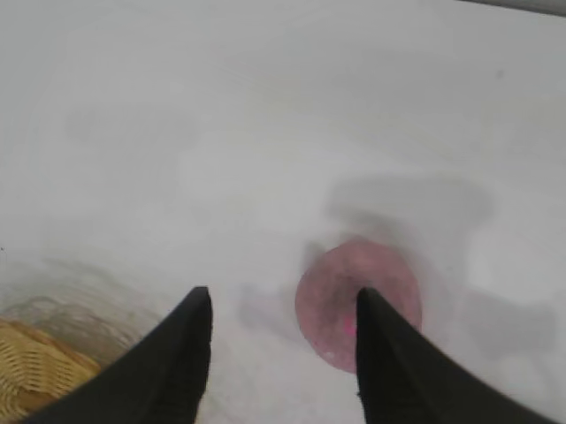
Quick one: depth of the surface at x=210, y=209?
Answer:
~29.7 cm
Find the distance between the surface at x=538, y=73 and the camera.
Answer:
~25.3 cm
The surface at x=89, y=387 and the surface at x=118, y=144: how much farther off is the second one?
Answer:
~24.8 cm
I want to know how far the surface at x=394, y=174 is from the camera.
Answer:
~26.7 cm
